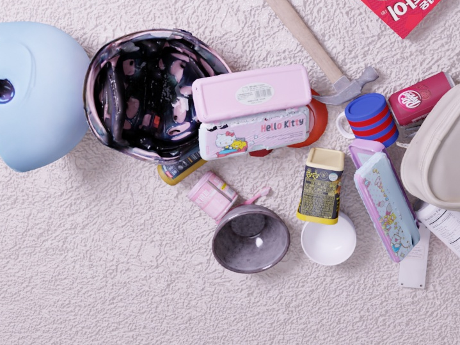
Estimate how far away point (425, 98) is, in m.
0.995
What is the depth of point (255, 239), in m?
1.073
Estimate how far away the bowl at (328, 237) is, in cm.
110.9
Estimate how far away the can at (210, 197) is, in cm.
111.0
